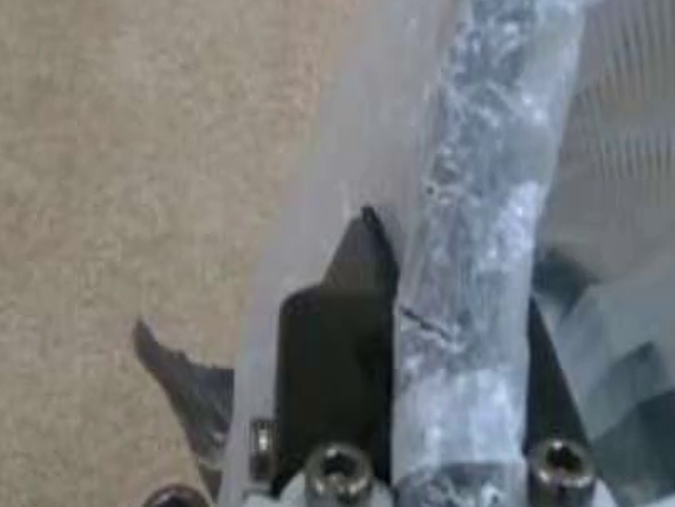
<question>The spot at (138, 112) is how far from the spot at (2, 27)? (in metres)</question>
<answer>About 0.098 m apart.</answer>
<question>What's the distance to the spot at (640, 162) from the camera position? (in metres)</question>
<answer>Roughly 0.240 m from the viewpoint.</answer>
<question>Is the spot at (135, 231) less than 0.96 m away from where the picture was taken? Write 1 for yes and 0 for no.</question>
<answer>1</answer>
